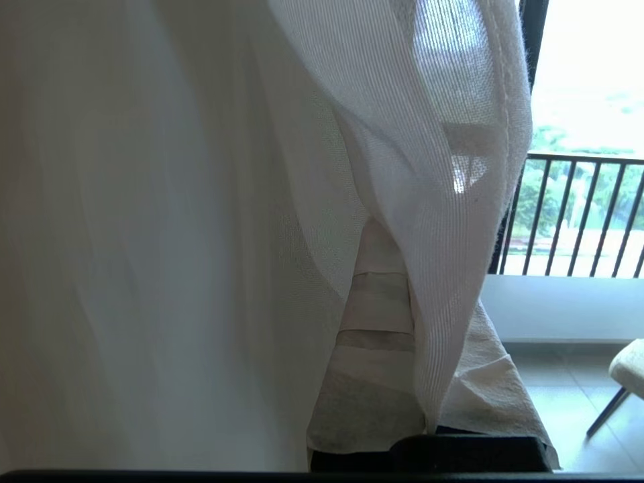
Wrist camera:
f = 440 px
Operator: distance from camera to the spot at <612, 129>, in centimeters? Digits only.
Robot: 179.1
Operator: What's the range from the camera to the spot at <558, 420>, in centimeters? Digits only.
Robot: 168.0
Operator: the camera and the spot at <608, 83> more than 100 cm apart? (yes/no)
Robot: yes
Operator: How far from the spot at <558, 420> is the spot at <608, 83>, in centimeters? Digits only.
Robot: 141.3
